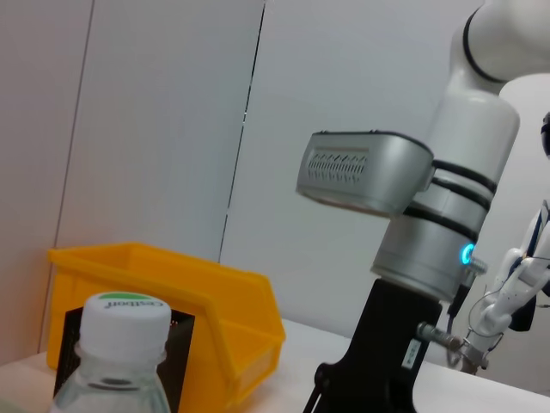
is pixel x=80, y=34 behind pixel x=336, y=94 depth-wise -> no
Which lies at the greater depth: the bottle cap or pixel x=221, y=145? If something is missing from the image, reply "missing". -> That's pixel x=221, y=145.
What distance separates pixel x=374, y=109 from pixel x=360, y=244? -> Approximately 225 mm.
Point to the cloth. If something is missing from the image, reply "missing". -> missing
